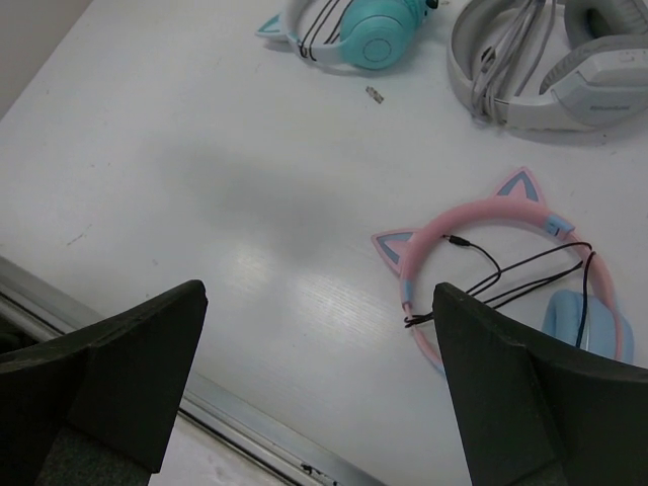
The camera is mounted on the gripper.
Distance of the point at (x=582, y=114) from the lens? That's 38.0 centimeters.
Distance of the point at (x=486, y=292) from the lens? That's 38.7 centimeters.
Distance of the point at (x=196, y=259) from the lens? That's 46.3 centimeters.
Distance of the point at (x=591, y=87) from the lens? That's 35.7 centimeters.
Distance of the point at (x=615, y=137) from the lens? That's 41.6 centimeters.
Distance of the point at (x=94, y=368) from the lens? That's 8.1 centimeters.
